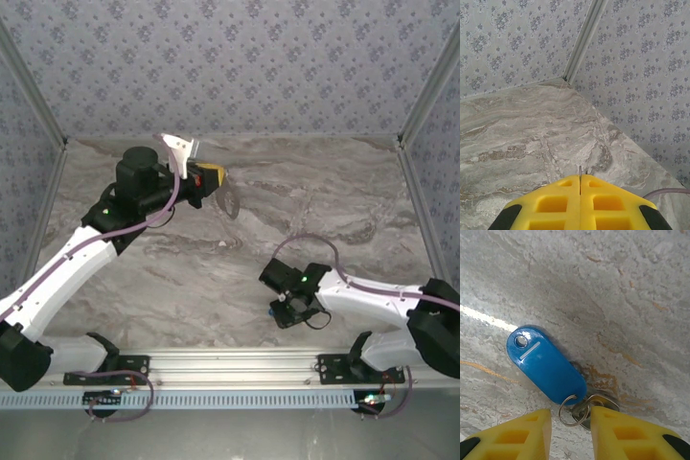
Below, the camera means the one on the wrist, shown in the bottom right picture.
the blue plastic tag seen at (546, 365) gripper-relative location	left: 0 in, up: 1 in and forward: 0 in
